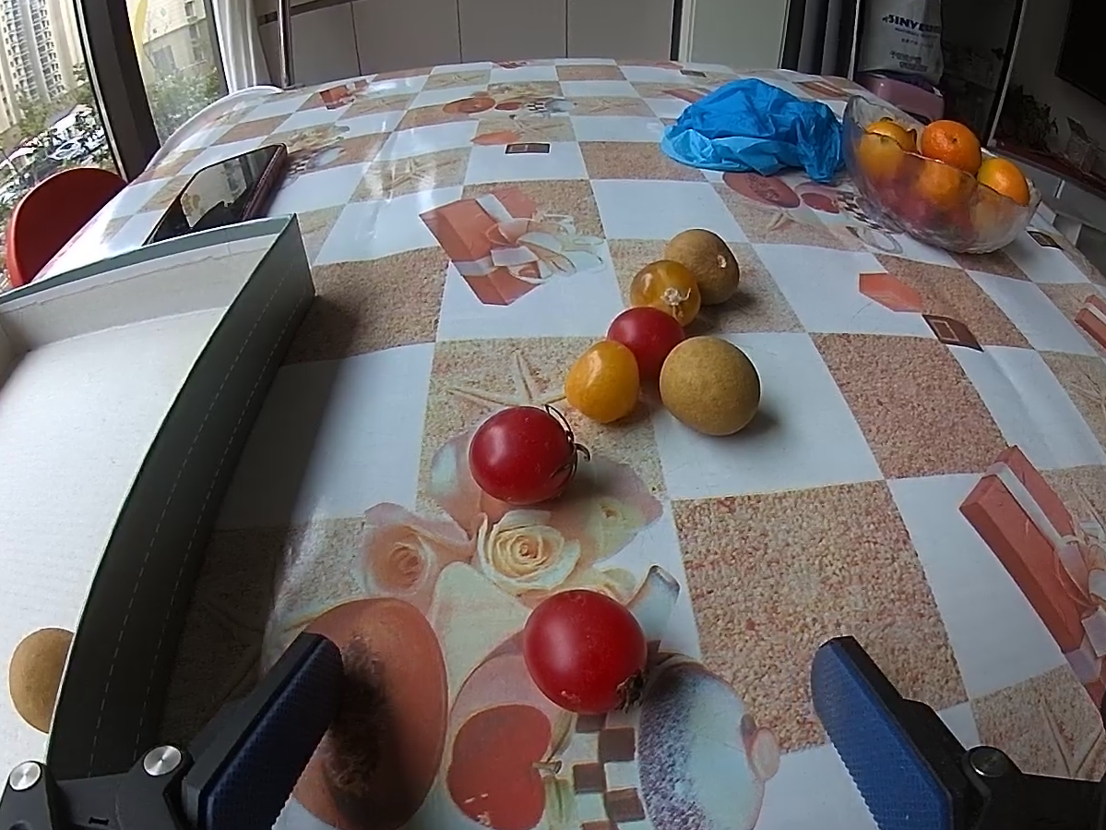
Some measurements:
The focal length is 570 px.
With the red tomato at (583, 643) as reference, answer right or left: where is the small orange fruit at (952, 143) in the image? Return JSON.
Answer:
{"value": "right"}
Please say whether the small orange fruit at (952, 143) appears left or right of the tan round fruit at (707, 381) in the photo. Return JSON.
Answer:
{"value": "right"}
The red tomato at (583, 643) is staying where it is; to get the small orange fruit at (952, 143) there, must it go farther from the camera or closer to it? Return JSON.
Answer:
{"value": "closer"}
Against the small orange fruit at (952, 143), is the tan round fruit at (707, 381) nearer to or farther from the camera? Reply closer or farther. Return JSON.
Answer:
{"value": "closer"}
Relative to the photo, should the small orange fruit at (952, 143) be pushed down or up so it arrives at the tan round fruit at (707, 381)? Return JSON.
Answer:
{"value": "down"}
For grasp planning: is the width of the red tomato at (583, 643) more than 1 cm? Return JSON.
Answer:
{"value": true}
